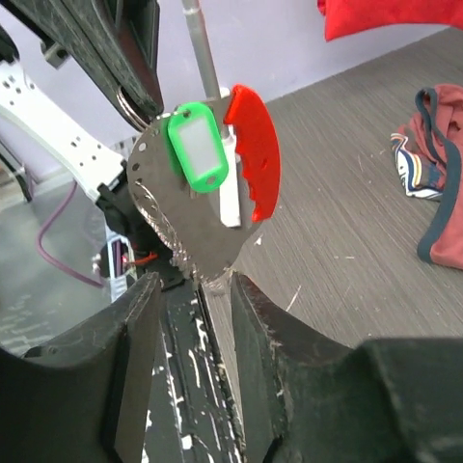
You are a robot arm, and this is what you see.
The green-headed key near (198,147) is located 2.3 in from the end effector's fingertips.
